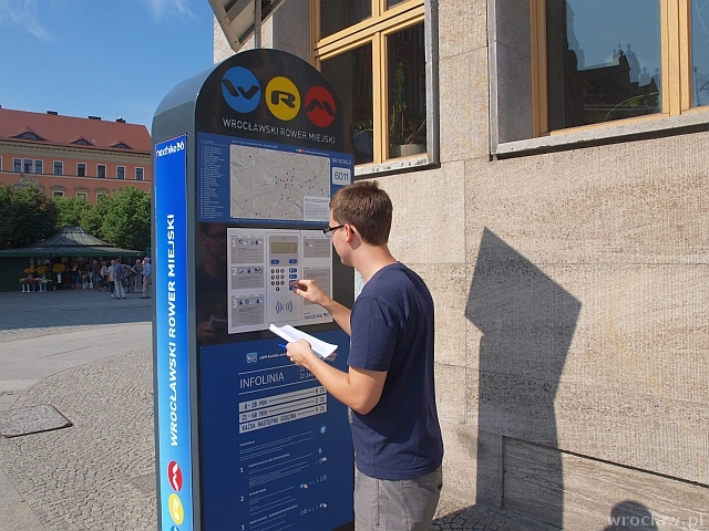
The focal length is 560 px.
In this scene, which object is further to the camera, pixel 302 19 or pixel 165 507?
pixel 302 19

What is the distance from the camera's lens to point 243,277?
8.75 ft

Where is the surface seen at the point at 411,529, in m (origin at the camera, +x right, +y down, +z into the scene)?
(0.20, 0.91, 1.93)

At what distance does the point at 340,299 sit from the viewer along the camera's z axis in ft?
10.5

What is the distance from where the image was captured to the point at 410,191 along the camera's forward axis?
168 inches

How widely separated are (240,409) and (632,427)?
214 centimetres

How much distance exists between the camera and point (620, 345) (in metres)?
3.17

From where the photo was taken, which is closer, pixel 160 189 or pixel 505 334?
pixel 160 189

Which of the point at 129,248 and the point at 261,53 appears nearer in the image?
the point at 261,53

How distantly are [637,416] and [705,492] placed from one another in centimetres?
46

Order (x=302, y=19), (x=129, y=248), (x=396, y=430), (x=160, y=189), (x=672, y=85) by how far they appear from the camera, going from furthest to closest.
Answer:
(x=129, y=248) > (x=302, y=19) > (x=672, y=85) > (x=160, y=189) > (x=396, y=430)

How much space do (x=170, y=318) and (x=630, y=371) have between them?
8.10 ft

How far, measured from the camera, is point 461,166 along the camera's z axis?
396cm

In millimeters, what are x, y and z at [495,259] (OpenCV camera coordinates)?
(932, -40, 3717)

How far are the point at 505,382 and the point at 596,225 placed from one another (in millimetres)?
1154

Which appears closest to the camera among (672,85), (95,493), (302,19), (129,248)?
(672,85)

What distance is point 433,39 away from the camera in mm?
4207

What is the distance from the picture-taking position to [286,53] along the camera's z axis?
2893mm

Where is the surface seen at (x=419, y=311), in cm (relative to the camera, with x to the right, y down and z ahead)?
(22, 15, 189)

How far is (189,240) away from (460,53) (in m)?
2.58

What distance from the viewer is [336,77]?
569cm

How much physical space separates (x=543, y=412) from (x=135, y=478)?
3.14 metres

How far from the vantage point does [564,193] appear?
3.41 metres
